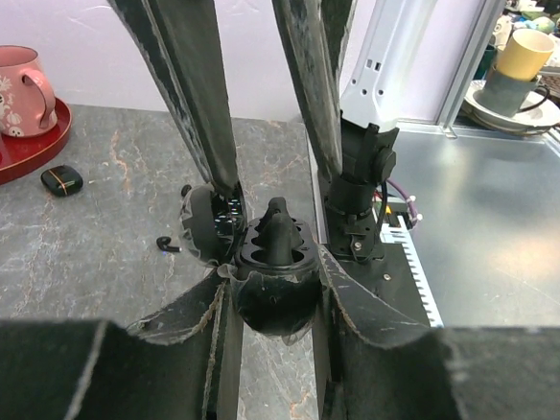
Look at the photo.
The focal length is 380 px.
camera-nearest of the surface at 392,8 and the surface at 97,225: The surface at 392,8
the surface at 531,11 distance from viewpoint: 132.2 cm
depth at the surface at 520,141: 76.9 cm
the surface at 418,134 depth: 74.5 cm
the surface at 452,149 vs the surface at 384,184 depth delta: 25.6 cm
